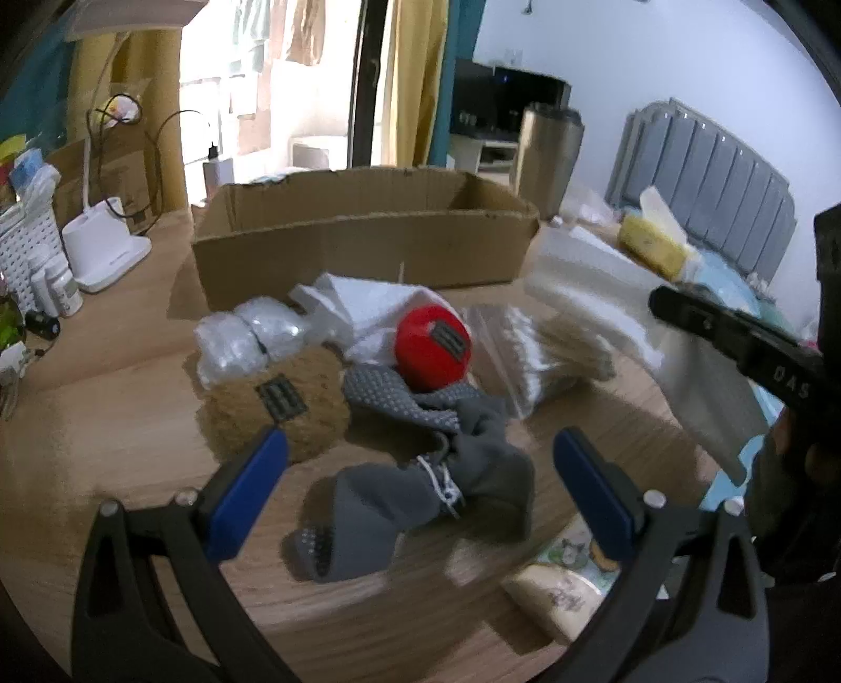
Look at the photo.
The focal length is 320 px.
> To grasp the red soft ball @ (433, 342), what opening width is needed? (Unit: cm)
around 4.3 cm
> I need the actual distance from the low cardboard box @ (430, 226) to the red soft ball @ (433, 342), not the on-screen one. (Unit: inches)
around 3.3 in
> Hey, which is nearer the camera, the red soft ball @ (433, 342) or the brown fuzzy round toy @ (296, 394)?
the brown fuzzy round toy
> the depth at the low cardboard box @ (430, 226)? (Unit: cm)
around 20.5 cm
